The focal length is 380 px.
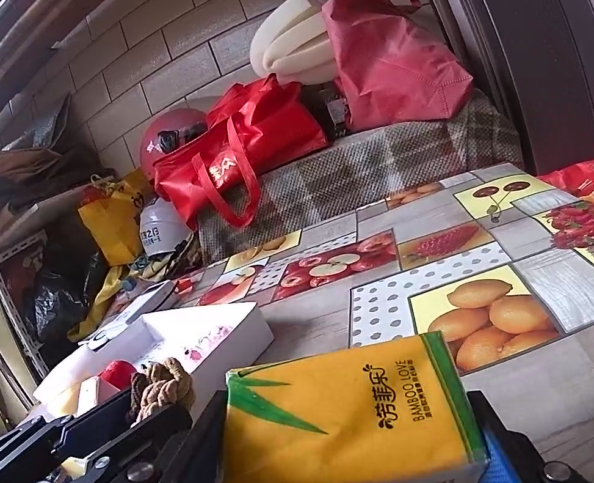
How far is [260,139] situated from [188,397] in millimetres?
677

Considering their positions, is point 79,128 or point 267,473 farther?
point 79,128

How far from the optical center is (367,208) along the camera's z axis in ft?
2.183

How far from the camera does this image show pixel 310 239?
0.644 m

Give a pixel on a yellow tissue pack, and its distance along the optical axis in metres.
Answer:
(347, 421), 0.092 metres

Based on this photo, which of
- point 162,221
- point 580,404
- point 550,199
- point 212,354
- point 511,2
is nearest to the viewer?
point 580,404

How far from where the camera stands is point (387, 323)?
309 mm

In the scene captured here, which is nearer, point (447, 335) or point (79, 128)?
point (447, 335)

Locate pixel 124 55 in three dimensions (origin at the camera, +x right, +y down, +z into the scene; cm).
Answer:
(-62.7, -67.4, 112.9)

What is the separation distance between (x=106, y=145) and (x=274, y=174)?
816mm

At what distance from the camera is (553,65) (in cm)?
58.5

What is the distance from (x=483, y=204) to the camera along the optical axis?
45.9 centimetres

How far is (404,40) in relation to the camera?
2.209 feet

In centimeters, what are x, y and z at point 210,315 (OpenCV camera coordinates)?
(-9.4, 7.7, 39.6)

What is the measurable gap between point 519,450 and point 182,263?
0.971m

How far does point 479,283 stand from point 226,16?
3.730ft

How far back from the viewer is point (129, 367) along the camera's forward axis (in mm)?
344

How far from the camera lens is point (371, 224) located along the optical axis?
585 mm
